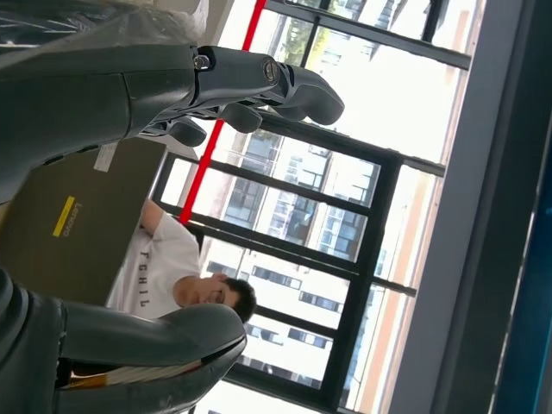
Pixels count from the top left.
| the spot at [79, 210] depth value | 0.55 m |
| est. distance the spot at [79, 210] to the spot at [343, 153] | 2.60 m |
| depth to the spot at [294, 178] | 2.98 m |
